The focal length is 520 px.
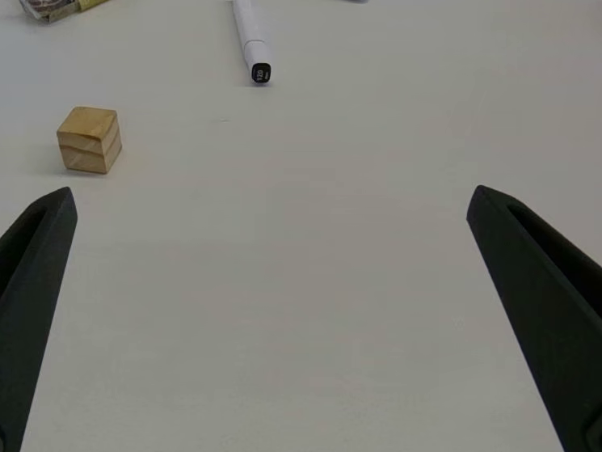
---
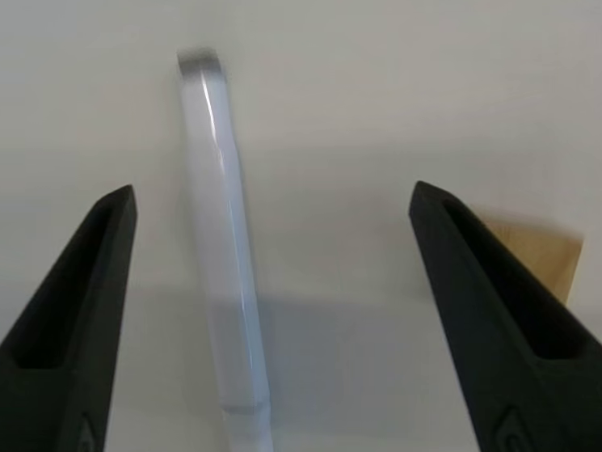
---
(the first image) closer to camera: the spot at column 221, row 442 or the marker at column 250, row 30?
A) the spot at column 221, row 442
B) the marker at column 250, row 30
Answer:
A
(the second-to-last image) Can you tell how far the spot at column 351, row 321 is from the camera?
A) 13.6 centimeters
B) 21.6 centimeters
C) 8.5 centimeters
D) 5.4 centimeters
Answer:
B
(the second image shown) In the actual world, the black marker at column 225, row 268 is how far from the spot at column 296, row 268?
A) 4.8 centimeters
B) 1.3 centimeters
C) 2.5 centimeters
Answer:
C
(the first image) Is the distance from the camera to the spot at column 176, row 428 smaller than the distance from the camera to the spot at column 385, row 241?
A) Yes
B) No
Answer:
A
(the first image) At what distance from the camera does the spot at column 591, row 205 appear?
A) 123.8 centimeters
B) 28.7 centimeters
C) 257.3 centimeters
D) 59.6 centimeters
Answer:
B
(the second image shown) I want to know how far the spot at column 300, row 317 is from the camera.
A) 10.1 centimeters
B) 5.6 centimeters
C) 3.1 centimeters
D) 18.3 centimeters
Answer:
D
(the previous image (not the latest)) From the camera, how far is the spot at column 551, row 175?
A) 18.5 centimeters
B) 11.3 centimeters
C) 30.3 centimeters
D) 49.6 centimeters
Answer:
C
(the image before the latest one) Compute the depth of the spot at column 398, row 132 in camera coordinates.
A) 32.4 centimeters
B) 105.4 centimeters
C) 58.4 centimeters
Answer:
A
